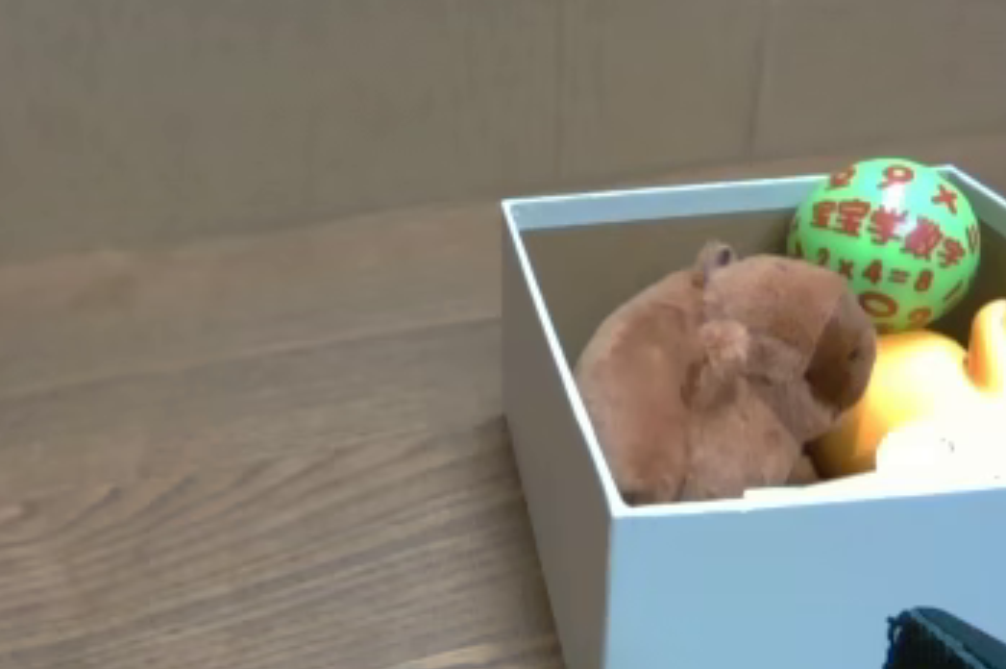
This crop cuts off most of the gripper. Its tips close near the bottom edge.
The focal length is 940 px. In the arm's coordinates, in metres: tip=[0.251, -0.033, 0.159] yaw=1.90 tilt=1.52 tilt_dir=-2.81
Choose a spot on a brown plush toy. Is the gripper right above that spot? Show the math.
Brown plush toy: pixel (724, 367)
Where the gripper would land: below the image
Offset right in the image: about 0.089 m
Offset up in the image: about 0.179 m
Image right, in the arm's axes = (cos(yaw), sin(yaw)) = (cos(1.90), sin(1.90)) = (-0.323, 0.946)
Image up, in the arm's axes = (-sin(yaw), cos(yaw)) = (-0.946, -0.323)
Move = offset right * image right + offset up * image up = 0.089 * (-0.323, 0.946) + 0.179 * (-0.946, -0.323) = (-0.198, 0.026) m
Target = tip + move = (0.251, -0.033) + (-0.198, 0.026) = (0.053, -0.007) m
Distance to move = sqrt((-0.198)^2 + 0.026^2) = 0.200 m
Lined up (within 0.02 m)? 0.200 >= 0.02, so no
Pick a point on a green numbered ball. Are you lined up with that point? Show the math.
Green numbered ball: pixel (883, 223)
Where the gripper would land: below the image
Offset right in the image: about 0.155 m
Offset up in the image: about 0.231 m
Image right, in the arm's axes = (cos(yaw), sin(yaw)) = (cos(1.90), sin(1.90)) = (-0.323, 0.946)
Image up, in the arm's axes = (-sin(yaw), cos(yaw)) = (-0.946, -0.323)
Move = offset right * image right + offset up * image up = 0.155 * (-0.323, 0.946) + 0.231 * (-0.946, -0.323) = (-0.269, 0.072) m
Target = tip + move = (0.251, -0.033) + (-0.269, 0.072) = (-0.018, 0.039) m
Distance to move = sqrt((-0.269)^2 + 0.072^2) = 0.278 m
Lined up (within 0.02 m)? 0.278 >= 0.02, so no
